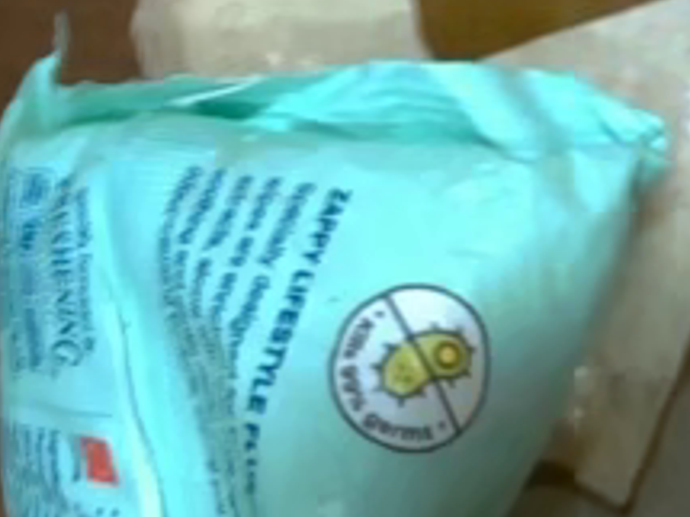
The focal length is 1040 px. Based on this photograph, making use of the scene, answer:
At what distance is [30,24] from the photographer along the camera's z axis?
187 mm

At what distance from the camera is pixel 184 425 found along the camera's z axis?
9.8 centimetres

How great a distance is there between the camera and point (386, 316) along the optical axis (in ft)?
0.286

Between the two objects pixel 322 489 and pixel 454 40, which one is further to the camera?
pixel 454 40

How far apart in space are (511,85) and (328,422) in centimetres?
3.7

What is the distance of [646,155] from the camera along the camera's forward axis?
98 millimetres

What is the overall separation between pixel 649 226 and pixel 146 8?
7.6cm

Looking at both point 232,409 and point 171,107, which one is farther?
point 171,107

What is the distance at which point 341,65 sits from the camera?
0.399ft

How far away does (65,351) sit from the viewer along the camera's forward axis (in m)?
0.108

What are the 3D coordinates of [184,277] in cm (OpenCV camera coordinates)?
(-1.5, 0.2, 9.6)

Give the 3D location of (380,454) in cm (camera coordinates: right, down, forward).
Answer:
(0.3, 1.6, 8.7)

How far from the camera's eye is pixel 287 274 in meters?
0.090

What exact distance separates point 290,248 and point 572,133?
30 mm

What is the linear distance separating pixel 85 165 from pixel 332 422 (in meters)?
0.040

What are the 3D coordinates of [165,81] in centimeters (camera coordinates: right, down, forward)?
(-2.0, -1.9, 11.5)

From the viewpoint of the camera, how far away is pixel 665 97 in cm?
10.1

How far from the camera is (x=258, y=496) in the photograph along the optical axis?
90 millimetres

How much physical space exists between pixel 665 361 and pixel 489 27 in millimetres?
40

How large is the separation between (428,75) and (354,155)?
1.4 centimetres
